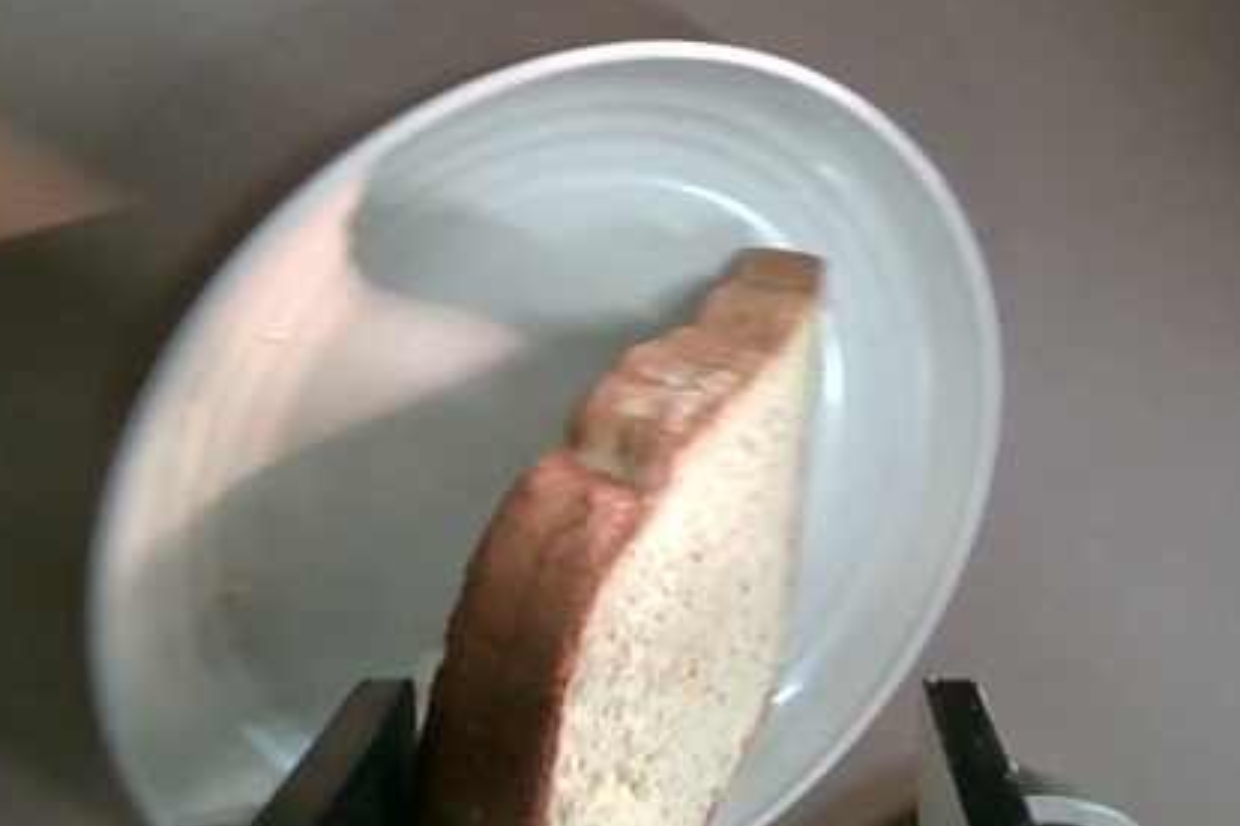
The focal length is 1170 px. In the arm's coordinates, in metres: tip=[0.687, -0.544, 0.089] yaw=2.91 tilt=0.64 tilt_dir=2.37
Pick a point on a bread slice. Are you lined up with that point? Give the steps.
Bread slice: at (621, 620)
Where the gripper would land if lowered straight down: (656, 712)
Offset right in the picture ≈ -0.006 m
Offset up in the picture ≈ 0.021 m
Picture right, in the arm's axes = (cos(yaw), sin(yaw)) = (cos(2.91), sin(2.91)) = (-0.973, 0.230)
Picture up, in the arm's axes = (-sin(yaw), cos(yaw)) = (-0.230, -0.973)
Move = offset right × picture right + offset up × picture up = -0.006 × (-0.973, 0.230) + 0.021 × (-0.230, -0.973) = (0.001, -0.022) m
New position = tip + move = (0.687, -0.544) + (0.001, -0.022) = (0.688, -0.566) m
Length of the move = √(0.001² + (-0.022)²) = 0.022 m
Lined up (within 0.02 m)? 0.022 ≥ 0.02, so no
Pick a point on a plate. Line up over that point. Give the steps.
Plate: at (402, 336)
Where the gripper would land if lowered straight down: (656, 712)
Offset right in the picture ≈ -0.005 m
Offset up in the picture ≈ 0.027 m
Picture right, in the arm's axes = (cos(yaw), sin(yaw)) = (cos(2.91), sin(2.91)) = (-0.973, 0.230)
Picture up, in the arm's axes = (-sin(yaw), cos(yaw)) = (-0.230, -0.973)
Move = offset right × picture right + offset up × picture up = -0.005 × (-0.973, 0.230) + 0.027 × (-0.230, -0.973) = (-0.001, -0.027) m
New position = tip + move = (0.687, -0.544) + (-0.001, -0.027) = (0.686, -0.571) m
Length of the move = √((-0.001)² + (-0.027)²) = 0.027 m
Lined up to begin with (within 0.02 m)? 0.027 ≥ 0.02, so no
